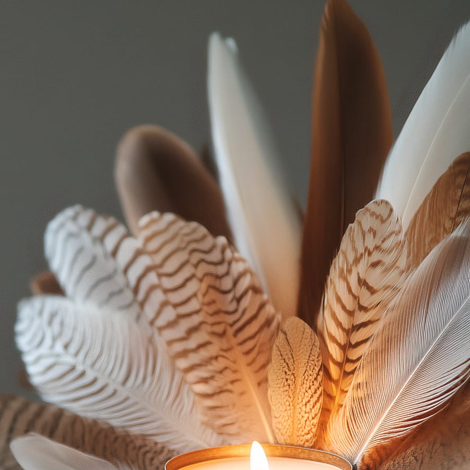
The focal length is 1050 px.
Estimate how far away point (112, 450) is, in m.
0.278
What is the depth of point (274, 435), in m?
0.276
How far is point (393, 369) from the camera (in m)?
0.243
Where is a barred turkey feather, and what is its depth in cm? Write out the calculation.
Position in the image: (357, 295)
Endpoints: (321, 424), (384, 202)
Apparent size = √((384 − 321)² + (424 − 202)²) = 231 px
Real size ≈ 5.4 cm
Depth = focal length × real size ÷ apparent size = 1050 × 5.4 ÷ 231 = 24.5 cm
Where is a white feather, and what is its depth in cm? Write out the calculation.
Position in the image: (252, 178)
Endpoints: (214, 34), (288, 314)
Apparent size = √((288 − 214)² + (314 − 34)²) = 290 px
Real size ≈ 8.2 cm
Depth = focal length × real size ÷ apparent size = 1050 × 8.2 ÷ 290 = 29.7 cm
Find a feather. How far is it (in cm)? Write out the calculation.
Position in the image: (341, 143)
Endpoints: (311, 324), (349, 5)
Apparent size = √((349 − 311)² + (324 − 5)²) = 321 px
Real size ≈ 8.5 cm
Depth = focal length × real size ÷ apparent size = 1050 × 8.5 ÷ 321 = 27.8 cm
